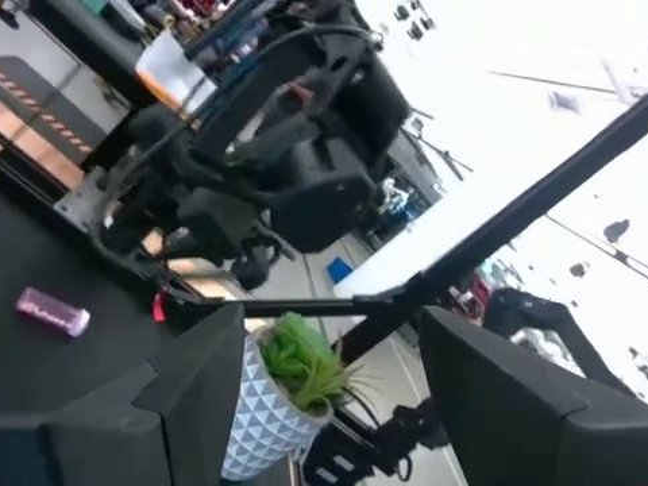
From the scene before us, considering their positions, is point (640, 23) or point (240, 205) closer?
point (240, 205)

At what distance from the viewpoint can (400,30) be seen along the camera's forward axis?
5.011m

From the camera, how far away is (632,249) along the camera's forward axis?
13.452 feet

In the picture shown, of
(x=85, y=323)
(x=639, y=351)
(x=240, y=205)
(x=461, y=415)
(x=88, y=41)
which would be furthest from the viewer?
(x=639, y=351)

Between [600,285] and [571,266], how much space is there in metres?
0.311

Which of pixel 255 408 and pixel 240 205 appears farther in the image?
pixel 255 408

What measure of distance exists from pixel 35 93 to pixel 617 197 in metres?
4.745

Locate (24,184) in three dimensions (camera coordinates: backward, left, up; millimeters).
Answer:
(-502, 362, 71)

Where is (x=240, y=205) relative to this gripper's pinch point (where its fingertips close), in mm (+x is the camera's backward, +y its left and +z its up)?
(-246, 71, 50)

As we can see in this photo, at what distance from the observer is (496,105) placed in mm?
4761

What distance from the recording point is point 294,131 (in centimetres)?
35.3

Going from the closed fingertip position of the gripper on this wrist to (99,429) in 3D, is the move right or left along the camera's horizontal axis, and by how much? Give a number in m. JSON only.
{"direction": "left", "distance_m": 0.025}

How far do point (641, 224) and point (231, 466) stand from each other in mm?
4615

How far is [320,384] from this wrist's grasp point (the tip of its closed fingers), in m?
0.370

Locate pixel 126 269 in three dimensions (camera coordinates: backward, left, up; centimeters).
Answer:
(-55.7, 26.1, -3.5)

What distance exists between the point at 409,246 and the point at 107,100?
122.12 inches

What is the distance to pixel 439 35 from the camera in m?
4.913

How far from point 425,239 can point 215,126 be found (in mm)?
4197

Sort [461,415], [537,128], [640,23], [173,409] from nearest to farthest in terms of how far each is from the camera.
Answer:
1. [173,409]
2. [461,415]
3. [640,23]
4. [537,128]

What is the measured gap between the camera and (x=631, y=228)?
4.111 meters

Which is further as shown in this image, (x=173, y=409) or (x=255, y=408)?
(x=255, y=408)

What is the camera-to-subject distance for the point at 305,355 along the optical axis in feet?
1.539

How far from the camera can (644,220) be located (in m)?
4.013

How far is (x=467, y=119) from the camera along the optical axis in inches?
199.71

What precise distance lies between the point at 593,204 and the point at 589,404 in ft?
16.537

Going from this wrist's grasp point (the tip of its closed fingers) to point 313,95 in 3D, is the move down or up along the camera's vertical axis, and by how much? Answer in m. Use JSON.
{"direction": "up", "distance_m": 0.139}

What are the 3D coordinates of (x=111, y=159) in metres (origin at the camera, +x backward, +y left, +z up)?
(-1.317, 0.664, 0.259)
